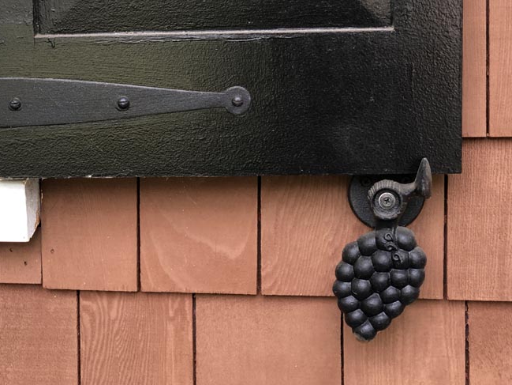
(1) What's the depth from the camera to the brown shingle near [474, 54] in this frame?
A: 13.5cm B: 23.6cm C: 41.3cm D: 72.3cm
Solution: D: 72.3cm
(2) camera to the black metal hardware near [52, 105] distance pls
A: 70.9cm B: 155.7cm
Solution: A: 70.9cm
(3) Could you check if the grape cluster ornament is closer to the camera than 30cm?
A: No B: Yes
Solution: A: No
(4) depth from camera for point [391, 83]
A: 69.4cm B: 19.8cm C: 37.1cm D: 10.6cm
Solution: A: 69.4cm
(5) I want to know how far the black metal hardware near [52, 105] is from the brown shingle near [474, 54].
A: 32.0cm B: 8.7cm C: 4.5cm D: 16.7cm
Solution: A: 32.0cm
